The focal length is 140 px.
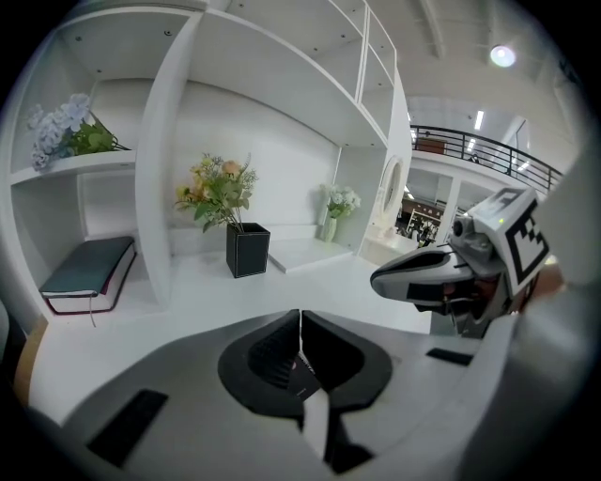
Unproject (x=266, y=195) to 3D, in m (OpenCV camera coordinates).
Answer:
(-0.123, -0.165, 0.502)

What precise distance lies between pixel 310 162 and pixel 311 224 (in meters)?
0.300

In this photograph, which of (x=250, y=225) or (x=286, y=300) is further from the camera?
(x=250, y=225)

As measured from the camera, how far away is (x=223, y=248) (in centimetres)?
44.4

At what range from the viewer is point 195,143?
0.952ft

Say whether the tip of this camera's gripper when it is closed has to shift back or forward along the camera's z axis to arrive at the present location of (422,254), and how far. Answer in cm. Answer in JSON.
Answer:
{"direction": "forward", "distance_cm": 3.3}

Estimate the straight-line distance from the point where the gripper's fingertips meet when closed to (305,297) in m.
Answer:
0.227

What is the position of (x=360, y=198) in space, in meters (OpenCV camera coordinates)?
(0.277, -0.193, 0.607)

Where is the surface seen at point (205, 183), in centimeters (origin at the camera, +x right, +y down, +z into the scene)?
(-22.3, -13.5, 28.6)

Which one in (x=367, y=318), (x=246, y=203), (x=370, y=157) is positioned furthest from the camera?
(x=370, y=157)

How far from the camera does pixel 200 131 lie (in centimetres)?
28.3

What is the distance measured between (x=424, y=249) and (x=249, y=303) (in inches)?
12.33

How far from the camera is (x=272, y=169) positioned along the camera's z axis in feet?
1.570

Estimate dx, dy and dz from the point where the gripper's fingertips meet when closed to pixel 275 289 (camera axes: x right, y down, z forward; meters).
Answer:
(-0.066, 0.065, 0.218)

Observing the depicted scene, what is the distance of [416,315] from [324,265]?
33.0 centimetres

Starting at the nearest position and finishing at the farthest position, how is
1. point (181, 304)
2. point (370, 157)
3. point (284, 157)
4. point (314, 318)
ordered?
point (314, 318) → point (181, 304) → point (284, 157) → point (370, 157)

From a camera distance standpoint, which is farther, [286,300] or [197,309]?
[286,300]

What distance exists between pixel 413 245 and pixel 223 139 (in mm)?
1767

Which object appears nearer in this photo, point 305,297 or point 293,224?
point 305,297

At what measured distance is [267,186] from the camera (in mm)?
490

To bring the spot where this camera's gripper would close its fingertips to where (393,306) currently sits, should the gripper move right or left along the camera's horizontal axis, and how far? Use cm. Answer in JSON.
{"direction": "right", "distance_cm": 25.4}

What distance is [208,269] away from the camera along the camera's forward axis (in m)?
0.335

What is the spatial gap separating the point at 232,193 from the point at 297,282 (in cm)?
28.8

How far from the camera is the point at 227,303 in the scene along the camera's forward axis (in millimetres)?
253

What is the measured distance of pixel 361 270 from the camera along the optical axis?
0.519 meters

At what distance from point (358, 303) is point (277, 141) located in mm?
576

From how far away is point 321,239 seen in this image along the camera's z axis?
732 millimetres
